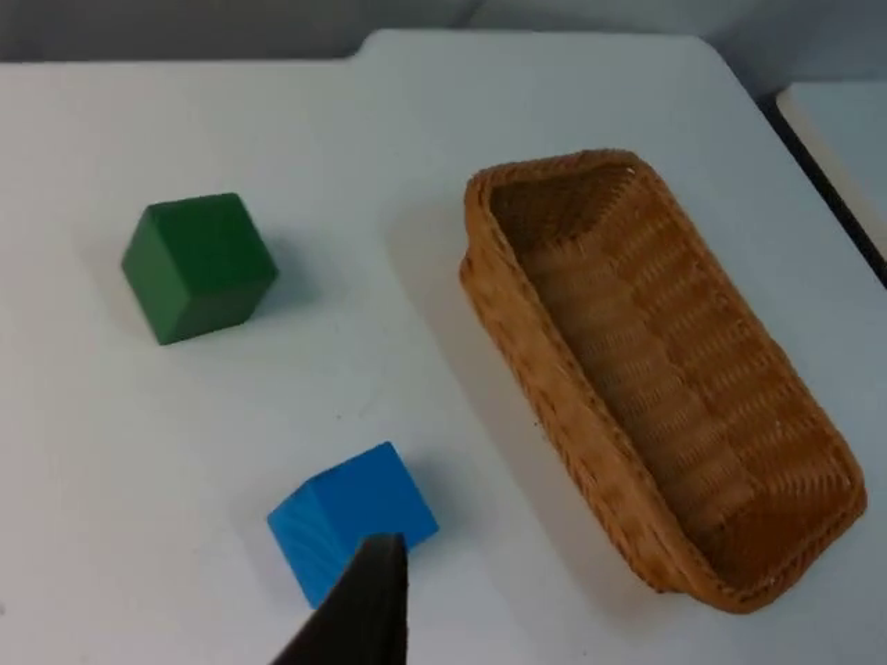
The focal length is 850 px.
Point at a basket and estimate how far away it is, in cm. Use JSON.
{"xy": [652, 374], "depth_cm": 60.3}
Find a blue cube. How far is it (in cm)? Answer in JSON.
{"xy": [351, 520], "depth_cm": 37.0}
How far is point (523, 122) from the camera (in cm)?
68.6
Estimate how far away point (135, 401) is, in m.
0.401
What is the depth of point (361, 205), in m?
0.544
